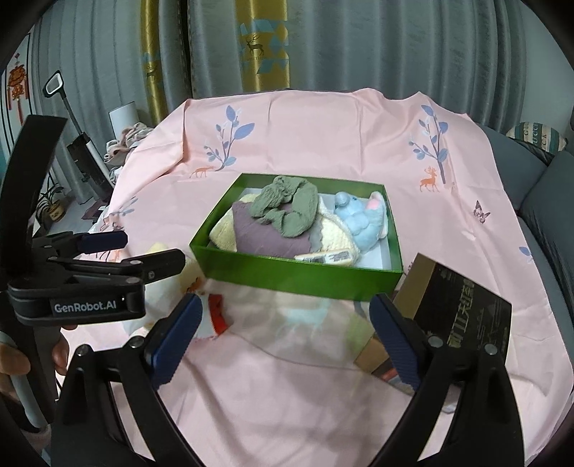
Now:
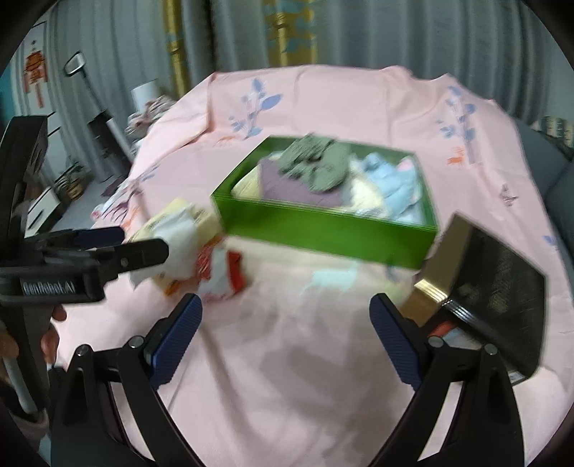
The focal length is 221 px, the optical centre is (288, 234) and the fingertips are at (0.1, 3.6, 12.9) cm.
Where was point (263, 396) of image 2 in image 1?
[252, 422]
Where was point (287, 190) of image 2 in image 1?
[260, 236]
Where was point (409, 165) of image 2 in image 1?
[377, 201]
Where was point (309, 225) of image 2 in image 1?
[281, 271]
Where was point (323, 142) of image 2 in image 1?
[293, 185]
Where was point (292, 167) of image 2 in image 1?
[264, 213]
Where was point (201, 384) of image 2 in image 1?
[197, 414]
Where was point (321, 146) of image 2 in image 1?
[292, 189]
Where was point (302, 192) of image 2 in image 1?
[274, 237]
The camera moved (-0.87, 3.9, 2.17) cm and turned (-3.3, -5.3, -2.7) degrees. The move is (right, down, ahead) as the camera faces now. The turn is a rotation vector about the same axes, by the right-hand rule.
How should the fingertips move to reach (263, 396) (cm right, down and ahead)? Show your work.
Match in image 1: (252, 422)
Lens distortion: too large to triangulate
Estimated depth ≈ 15.4 cm
Right of the camera ≈ -2.2 cm
Down from the camera ≈ 14.0 cm
From the fingertips = (right, down, depth) - fingertips = (-2.2, 14.0, 15.4) - (0.1, 3.6, 12.9) = (-2.3, 10.4, 2.5) cm
Between the fingers? no
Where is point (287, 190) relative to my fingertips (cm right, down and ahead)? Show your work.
Match in image 1: (260, 236)
Lens distortion: small
With the camera's turn undone = (260, 236) rotated by (3.3, 5.3, 2.7) degrees = (281, 222)
Shift in y = 222 - 190 = 32 px
Pixels from centre = 222 - 234 = -12 px
Depth = (focal length × move down - pixels from centre × move ahead) / shift = (221 × 3.9 - (-12) × 2.17) / 32 = (861.9 - (-26.04)) / 32 = 887.94 / 32 = 27.7 cm
Right of the camera = (x - centre x) × depth / focal length = (287 - 288) × 27.7 / 221 = -0.1 cm
Down from the camera = (y - centre y) × depth / focal length = (190 - 234) × 27.7 / 221 = -5.5 cm
From the fingertips = (right, down, depth) - fingertips = (-0.1, -5.5, 27.7) - (0.1, 3.6, 12.9) = (-0.2, -9.1, 14.8) cm
Between the fingers? no
